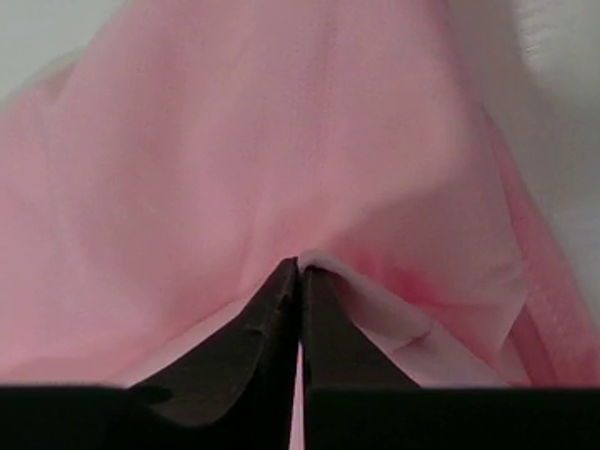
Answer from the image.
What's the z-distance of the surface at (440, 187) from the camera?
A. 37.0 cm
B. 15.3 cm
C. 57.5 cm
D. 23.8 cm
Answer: B
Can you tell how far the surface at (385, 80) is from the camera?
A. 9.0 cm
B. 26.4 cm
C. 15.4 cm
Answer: C
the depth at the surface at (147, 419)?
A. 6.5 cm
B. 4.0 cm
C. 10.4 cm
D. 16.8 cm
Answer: B
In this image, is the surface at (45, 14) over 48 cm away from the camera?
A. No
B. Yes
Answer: A
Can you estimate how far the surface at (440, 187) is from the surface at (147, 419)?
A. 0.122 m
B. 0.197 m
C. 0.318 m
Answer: A
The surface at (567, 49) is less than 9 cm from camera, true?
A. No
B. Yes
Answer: A
